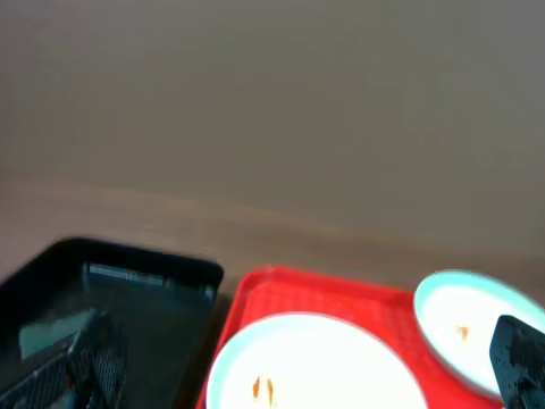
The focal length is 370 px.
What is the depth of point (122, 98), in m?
0.55
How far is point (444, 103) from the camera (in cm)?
57.3
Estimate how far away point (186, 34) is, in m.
0.52
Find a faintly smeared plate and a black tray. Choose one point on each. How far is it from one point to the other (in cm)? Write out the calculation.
Faintly smeared plate: pixel (301, 362), depth ≈ 35.4 cm
Black tray: pixel (152, 288), depth ≈ 41.0 cm
Offset in the image plane ≈ 17.7 cm
Depth offset = 41.0 − 35.4 = 5.6 cm
Straight-line distance = √(offset in the image plane² + depth offset²) = √(17.7² + 5.6²) = 18.6 cm
